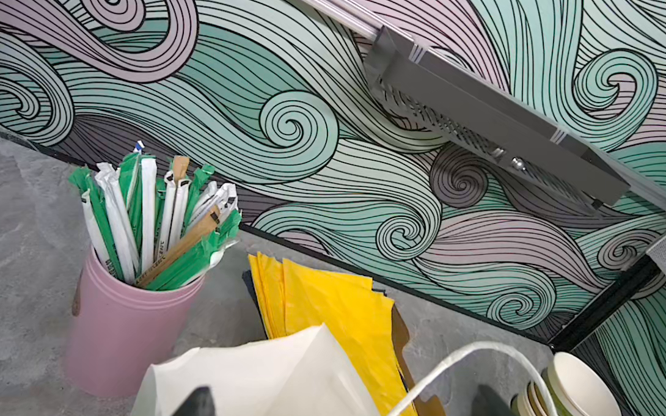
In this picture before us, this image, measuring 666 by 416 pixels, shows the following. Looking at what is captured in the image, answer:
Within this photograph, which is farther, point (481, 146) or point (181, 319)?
point (481, 146)

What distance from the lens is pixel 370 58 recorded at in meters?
0.537

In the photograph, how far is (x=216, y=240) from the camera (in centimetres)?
37.9

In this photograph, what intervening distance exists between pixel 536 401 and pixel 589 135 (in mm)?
426

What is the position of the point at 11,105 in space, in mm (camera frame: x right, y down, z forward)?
(-486, -147, 625)

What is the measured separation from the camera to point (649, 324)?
0.824 metres

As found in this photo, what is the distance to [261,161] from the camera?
70.2 cm

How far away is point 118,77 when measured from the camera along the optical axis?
60.9 centimetres

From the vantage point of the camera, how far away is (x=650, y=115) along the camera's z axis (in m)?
0.673

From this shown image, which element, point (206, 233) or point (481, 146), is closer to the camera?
point (206, 233)

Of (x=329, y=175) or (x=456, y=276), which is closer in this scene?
(x=329, y=175)

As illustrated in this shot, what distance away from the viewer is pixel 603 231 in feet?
2.689

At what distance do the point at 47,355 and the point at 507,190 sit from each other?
715 millimetres

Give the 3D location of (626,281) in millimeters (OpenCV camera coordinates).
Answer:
(621, 142, 871)

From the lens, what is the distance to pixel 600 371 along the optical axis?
885mm

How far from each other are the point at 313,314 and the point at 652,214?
70.3 cm

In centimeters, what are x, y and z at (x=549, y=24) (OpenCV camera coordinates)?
(32.4, -25.8, 58.5)

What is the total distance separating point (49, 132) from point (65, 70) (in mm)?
106

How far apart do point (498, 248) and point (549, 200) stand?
13.4 cm

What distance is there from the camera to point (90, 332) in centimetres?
40.1

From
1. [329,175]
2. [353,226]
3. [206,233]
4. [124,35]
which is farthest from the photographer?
[353,226]

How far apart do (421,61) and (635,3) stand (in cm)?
33.0

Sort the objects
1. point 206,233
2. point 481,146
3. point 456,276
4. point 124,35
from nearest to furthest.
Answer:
point 206,233, point 481,146, point 124,35, point 456,276
